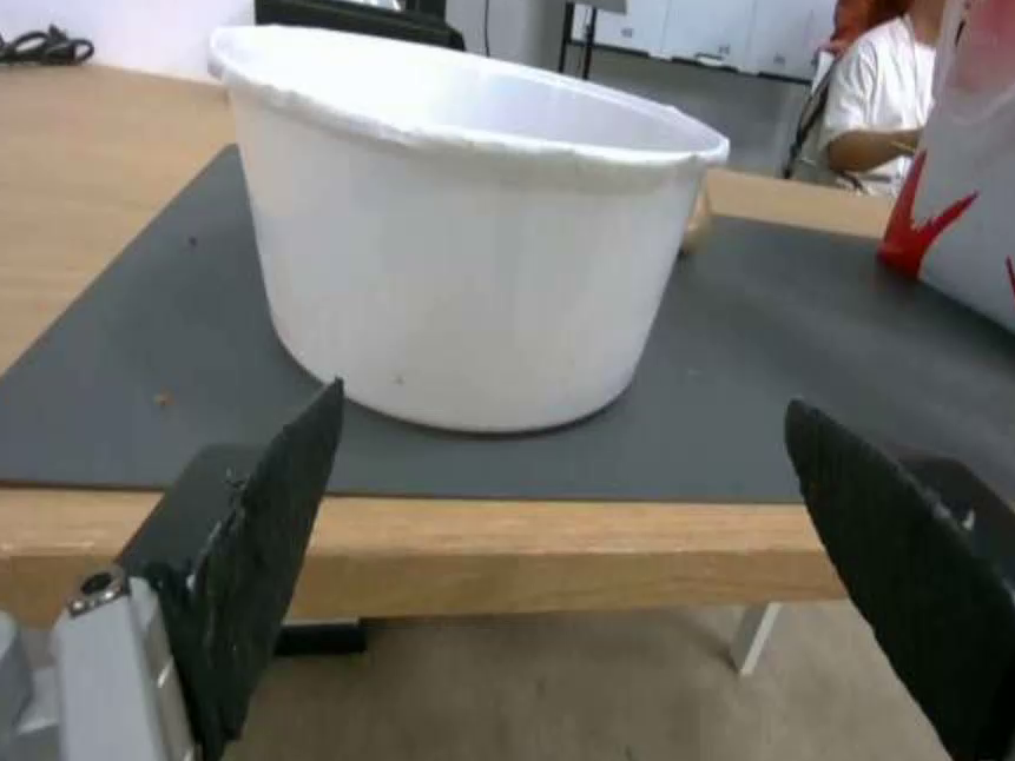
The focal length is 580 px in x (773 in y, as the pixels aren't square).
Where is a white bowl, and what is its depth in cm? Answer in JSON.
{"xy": [469, 216], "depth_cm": 19.5}
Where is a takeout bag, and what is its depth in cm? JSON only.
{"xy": [988, 216], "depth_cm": 45.1}
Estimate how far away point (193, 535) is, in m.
0.081
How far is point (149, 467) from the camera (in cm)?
20.4
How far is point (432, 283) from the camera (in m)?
0.209
